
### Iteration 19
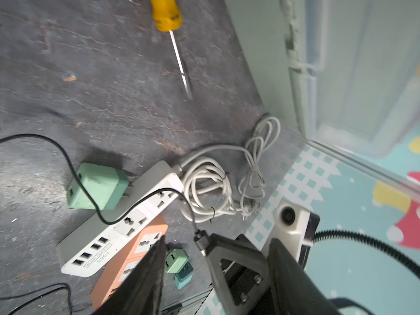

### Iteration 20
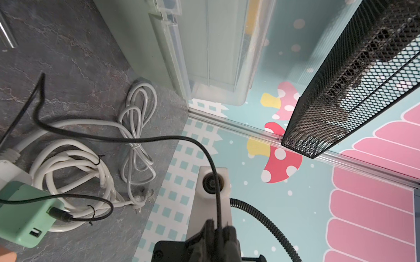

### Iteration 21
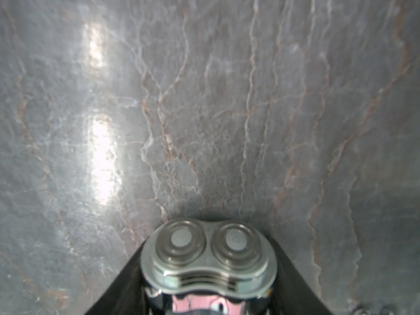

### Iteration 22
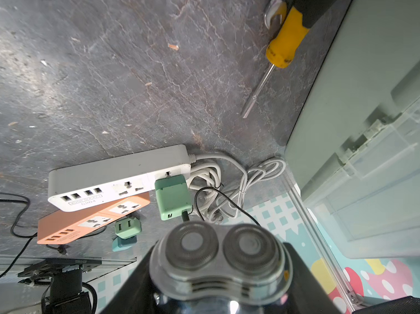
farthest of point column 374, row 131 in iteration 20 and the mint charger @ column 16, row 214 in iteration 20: Point column 374, row 131 in iteration 20.
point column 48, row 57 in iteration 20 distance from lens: 23cm.
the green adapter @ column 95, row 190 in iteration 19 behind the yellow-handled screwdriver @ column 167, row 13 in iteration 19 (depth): 3cm.
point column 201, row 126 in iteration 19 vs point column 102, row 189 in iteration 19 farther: Point column 201, row 126 in iteration 19.
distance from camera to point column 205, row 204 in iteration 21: 9cm.
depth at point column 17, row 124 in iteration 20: 21cm.
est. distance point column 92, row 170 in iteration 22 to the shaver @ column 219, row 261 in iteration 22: 21cm.
